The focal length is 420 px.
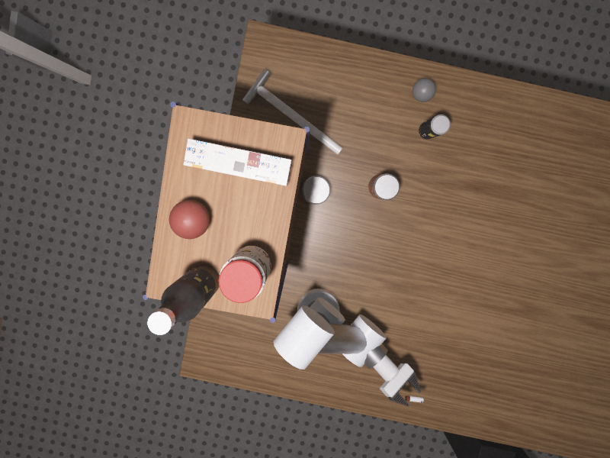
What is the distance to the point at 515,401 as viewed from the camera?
1361mm

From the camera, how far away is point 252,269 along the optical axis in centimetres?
62.4

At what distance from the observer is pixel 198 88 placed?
2147mm

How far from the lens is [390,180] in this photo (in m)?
1.175

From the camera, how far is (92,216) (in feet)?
7.291

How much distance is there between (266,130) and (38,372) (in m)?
2.317

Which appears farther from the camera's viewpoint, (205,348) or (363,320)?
(205,348)

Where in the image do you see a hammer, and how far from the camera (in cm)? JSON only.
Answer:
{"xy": [287, 110], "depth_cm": 123.8}

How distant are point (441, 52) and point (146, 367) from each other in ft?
7.437

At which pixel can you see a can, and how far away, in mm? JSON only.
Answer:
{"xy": [384, 186], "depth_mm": 1177}

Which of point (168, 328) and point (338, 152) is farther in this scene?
point (338, 152)

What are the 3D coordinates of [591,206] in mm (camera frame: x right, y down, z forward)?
(872, -69, 1290)

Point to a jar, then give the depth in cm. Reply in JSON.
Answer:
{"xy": [245, 274], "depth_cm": 62.5}

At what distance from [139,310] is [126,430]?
69.2cm

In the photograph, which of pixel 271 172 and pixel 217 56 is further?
pixel 217 56

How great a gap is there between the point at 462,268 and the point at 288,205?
2.569ft

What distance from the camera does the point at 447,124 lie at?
1134mm

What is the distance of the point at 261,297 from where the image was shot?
2.519 feet

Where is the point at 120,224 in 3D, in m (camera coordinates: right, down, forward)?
(-0.968, -0.022, 2.227)

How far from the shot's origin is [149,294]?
768 mm
